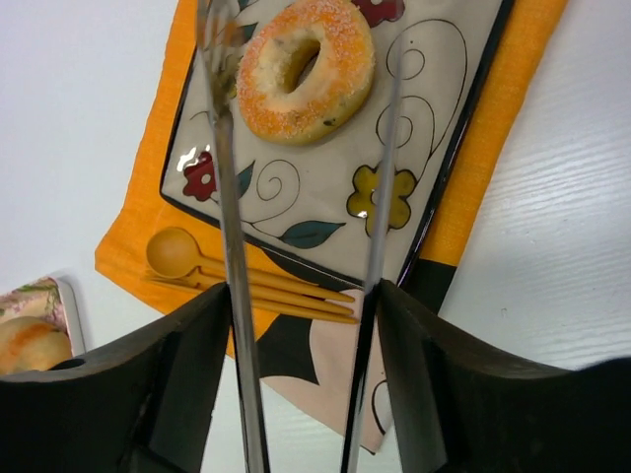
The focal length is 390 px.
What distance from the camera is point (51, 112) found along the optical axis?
0.398 metres

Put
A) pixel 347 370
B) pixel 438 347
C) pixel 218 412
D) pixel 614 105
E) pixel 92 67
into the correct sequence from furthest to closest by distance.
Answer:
1. pixel 92 67
2. pixel 218 412
3. pixel 347 370
4. pixel 614 105
5. pixel 438 347

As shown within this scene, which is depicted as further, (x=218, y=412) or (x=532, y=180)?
(x=218, y=412)

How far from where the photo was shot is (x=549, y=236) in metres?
0.214

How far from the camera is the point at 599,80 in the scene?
0.205 m

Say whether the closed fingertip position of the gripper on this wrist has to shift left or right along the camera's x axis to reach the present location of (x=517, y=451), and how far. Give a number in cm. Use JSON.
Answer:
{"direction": "right", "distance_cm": 3.2}

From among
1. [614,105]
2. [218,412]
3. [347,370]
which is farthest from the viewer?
[218,412]

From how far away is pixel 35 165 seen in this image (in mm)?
409

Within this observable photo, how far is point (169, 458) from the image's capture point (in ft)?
0.289

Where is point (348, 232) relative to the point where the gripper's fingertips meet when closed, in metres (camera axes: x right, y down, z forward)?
(0.025, -0.024, 0.097)

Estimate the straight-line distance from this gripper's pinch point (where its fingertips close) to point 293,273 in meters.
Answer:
0.127

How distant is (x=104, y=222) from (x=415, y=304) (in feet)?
1.115

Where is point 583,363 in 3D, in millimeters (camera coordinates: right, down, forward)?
(143, 67, 207)

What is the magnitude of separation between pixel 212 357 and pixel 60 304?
348 mm

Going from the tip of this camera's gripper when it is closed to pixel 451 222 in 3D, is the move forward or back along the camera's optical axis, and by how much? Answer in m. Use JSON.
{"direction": "forward", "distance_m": 0.074}

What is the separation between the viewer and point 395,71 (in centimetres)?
23.8

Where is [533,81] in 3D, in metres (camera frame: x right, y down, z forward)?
(0.122, -0.089, 0.217)

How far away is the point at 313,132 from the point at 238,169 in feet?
0.246

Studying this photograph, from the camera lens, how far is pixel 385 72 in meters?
0.240

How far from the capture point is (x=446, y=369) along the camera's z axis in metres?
0.072

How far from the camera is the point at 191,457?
0.339 feet

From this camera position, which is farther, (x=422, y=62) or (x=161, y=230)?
(x=161, y=230)

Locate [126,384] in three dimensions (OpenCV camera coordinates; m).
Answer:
(-0.034, 0.026, 0.069)

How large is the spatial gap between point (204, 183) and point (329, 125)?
0.113 metres

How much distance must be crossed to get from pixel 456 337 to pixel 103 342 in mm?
366

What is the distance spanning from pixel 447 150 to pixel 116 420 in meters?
0.202
